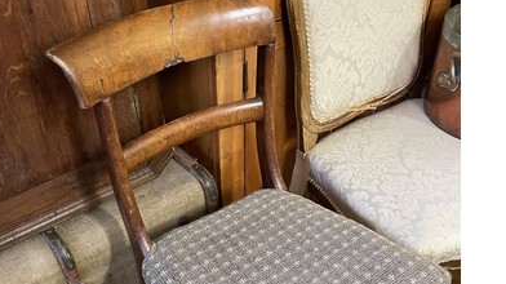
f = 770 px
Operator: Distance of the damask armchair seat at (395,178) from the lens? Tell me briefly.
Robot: The camera is 1.51 m from the damask armchair seat at (395,178).
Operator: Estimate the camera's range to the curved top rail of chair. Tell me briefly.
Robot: That's 1.29 m.
